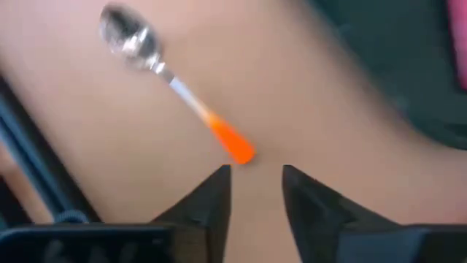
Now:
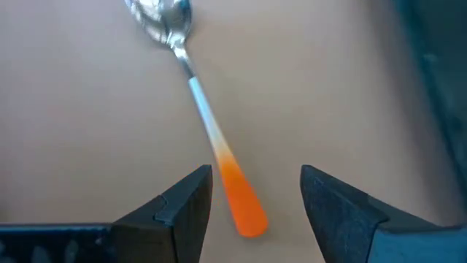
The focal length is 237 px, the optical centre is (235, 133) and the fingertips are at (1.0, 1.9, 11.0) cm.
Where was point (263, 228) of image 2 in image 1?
[252, 154]
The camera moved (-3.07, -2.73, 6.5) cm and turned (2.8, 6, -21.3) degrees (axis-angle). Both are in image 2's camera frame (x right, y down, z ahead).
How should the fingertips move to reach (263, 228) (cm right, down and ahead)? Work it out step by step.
Match in image 1: (252, 154)
Lens distortion: small
With the camera's turn undone = (252, 154) rotated by (-2.8, -6, 21.3) degrees = (217, 166)
Shift in y = 166 − 228 = -62 px
Pixels from centre = 166 − 133 = 33 px
Depth = (focal length × move down − pixels from centre × move ahead) ÷ shift = (237 × (-2.73) − 33 × 6.5) ÷ (-62) = (-647.01 − 214.5) ÷ (-62) = -861.51 ÷ (-62) = 13.9 cm
Right of the camera = (x − centre x) × depth ÷ focal length = (263 − 235) × 13.9 ÷ 237 = 1.6 cm
Down from the camera = (y − centre y) × depth ÷ focal length = (228 − 133) × 13.9 ÷ 237 = 5.6 cm
From the fingertips = (right, down, depth) − fingertips = (1.6, 5.6, 13.9) − (1.0, 1.9, 11.0) = (0.6, 3.7, 2.9) cm
If I closed now, would that point be between the fingertips? no
